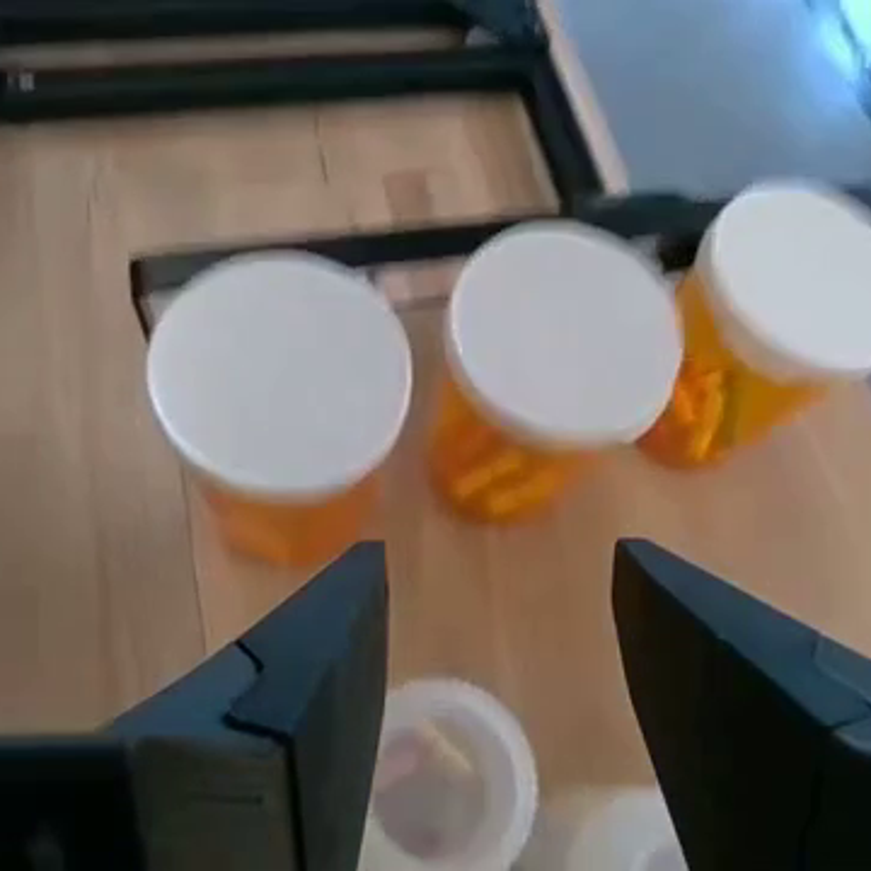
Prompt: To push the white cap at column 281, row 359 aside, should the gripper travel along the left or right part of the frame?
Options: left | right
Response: left

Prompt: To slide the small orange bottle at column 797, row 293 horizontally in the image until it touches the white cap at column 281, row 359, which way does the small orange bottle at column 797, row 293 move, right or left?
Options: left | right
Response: left

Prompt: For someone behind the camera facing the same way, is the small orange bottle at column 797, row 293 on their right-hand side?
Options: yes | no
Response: yes

